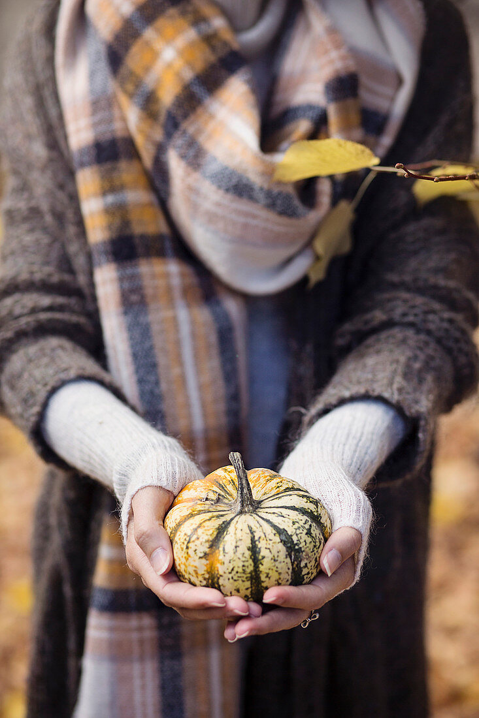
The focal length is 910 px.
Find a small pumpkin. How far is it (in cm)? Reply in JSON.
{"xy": [247, 530], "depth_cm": 54.7}
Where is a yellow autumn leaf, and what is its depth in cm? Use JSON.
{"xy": [323, 158], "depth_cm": 62.5}
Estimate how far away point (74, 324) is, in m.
0.76
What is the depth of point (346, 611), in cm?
81.2
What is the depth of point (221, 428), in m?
0.77
